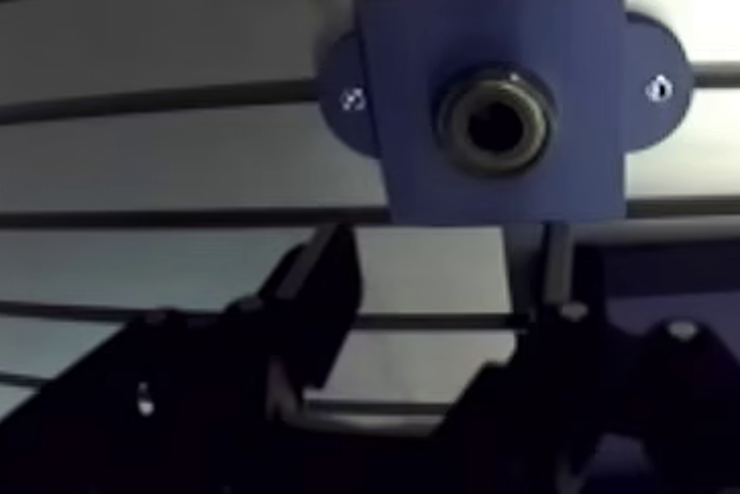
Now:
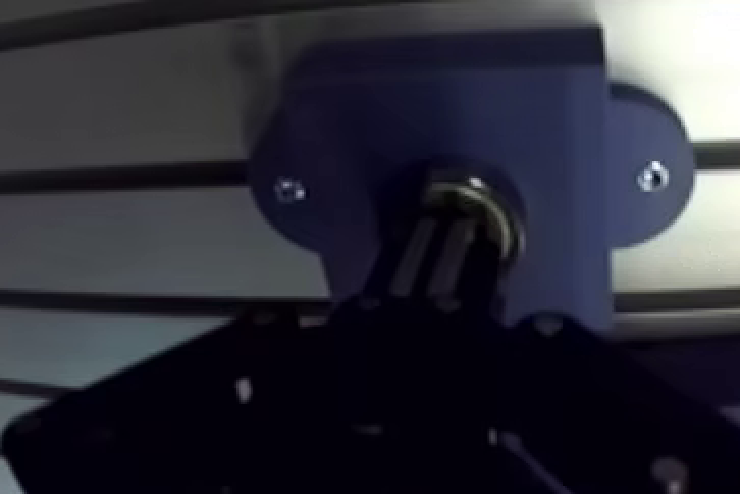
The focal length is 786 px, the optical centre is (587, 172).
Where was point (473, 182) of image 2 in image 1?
[513, 78]
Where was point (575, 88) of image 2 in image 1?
[599, 12]
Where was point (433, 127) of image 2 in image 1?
[484, 38]
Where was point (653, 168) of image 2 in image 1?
[659, 81]
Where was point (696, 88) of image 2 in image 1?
[694, 17]
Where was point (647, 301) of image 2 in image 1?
[654, 205]
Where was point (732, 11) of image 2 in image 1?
out of view
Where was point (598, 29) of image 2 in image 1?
out of view
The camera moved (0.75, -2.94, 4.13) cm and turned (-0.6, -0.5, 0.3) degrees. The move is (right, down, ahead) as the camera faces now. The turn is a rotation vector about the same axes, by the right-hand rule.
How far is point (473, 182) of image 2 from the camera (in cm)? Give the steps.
In image 1: (513, 78)
Lens distortion: small
Without the rotation = (513, 78) rotated by (0.6, 0.5, -0.3) degrees = (519, 70)
Shift in y = 70 − 182 = -112 px
Pixels from centre = 70 − 172 = -102 px
Depth = (focal length × move down − pixels from centre × move ahead) ÷ shift = (786 × (-2.94) − (-102) × 4.13) ÷ (-112) = (-2310.84 − (-421.26)) ÷ (-112) = -1889.58 ÷ (-112) = 16.9 cm
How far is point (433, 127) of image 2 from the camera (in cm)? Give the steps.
In image 1: (484, 38)
Lens distortion: small
Without the rotation = (484, 38) rotated by (0.6, 0.5, -0.3) degrees = (490, 30)
Shift in y = 30 − 127 = -97 px
Pixels from centre = 30 − 172 = -142 px
Depth = (focal length × move down − pixels from centre × move ahead) ÷ shift = (786 × (-2.94) − (-142) × 4.13) ÷ (-97) = (-2310.84 − (-586.46)) ÷ (-97) = -1724.38 ÷ (-97) = 17.8 cm
